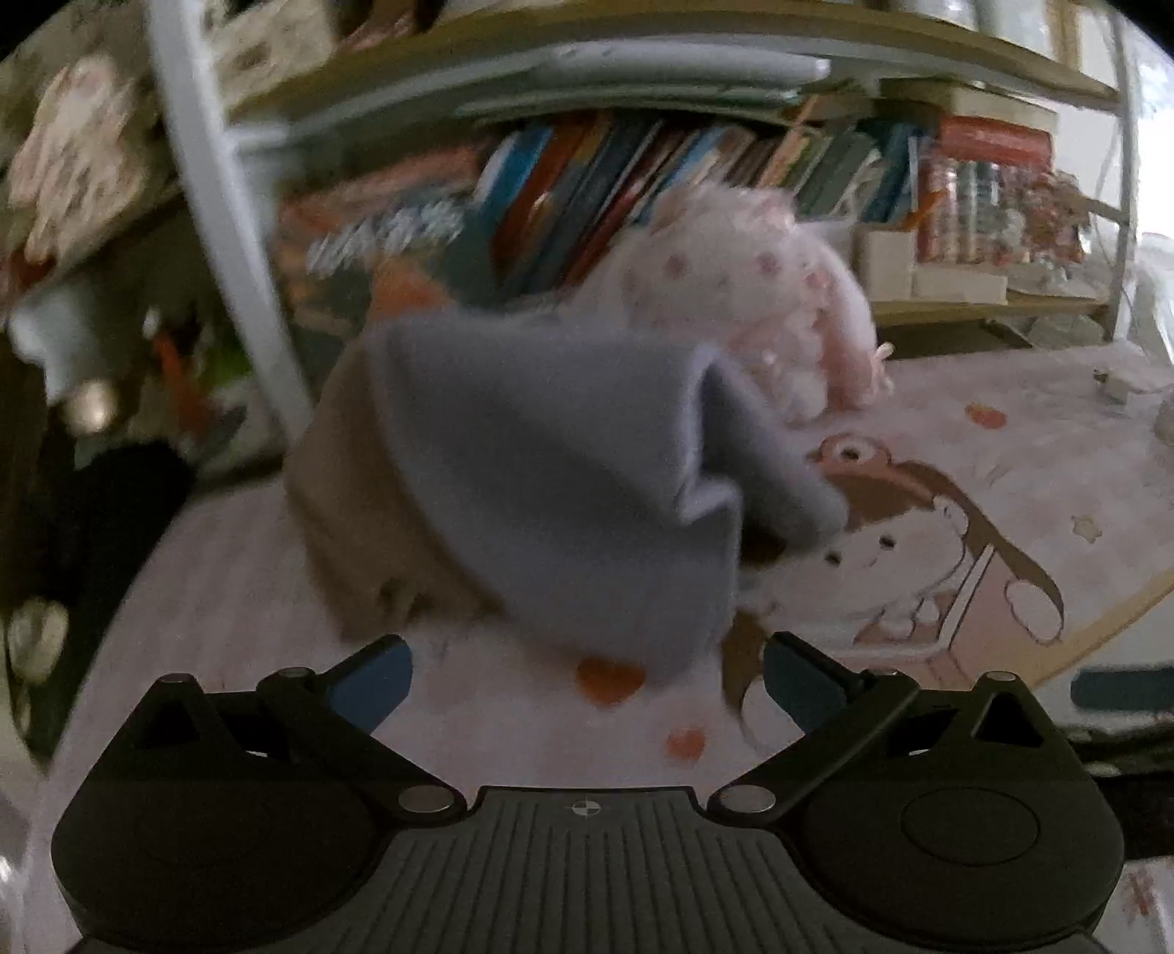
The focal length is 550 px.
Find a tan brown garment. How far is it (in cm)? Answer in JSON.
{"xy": [344, 514], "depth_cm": 28.8}
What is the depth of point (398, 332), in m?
0.24
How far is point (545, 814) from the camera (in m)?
0.06
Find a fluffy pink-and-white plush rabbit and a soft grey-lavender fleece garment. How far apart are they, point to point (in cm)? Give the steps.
Fluffy pink-and-white plush rabbit: at (763, 293), depth: about 33.1 cm
Soft grey-lavender fleece garment: at (557, 470), depth: about 21.8 cm
Offset across the image: about 18.0 cm
Depth offset = 33.1 - 21.8 = 11.3 cm
Distance = sqrt(offset across the image^2 + depth offset^2) = sqrt(18.0^2 + 11.3^2) = 21.3 cm
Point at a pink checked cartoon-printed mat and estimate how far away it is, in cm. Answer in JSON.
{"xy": [1028, 456], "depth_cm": 31.1}
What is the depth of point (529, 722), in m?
0.24
